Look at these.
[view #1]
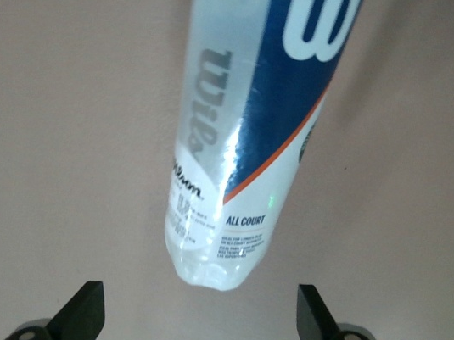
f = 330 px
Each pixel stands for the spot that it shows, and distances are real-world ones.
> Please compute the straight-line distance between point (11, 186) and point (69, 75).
5.1in
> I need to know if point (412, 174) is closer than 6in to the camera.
no
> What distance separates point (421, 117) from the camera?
8.4in
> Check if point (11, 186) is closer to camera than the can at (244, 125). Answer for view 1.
no
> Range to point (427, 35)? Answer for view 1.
7.4in
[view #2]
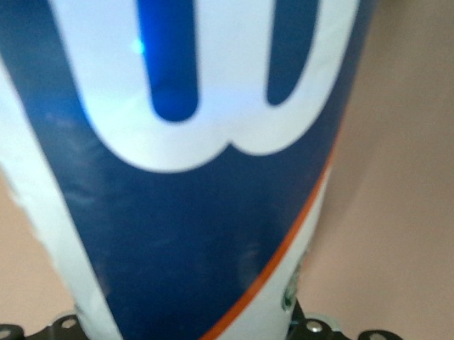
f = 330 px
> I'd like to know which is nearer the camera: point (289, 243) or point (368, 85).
point (289, 243)
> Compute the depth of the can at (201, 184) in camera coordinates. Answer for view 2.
1.9in
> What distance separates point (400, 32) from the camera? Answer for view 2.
10.2in
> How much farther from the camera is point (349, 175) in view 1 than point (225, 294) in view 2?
7.2in
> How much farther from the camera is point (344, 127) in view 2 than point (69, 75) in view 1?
1.5in
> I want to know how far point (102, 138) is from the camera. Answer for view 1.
9.7in
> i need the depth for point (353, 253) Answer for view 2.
9.9in
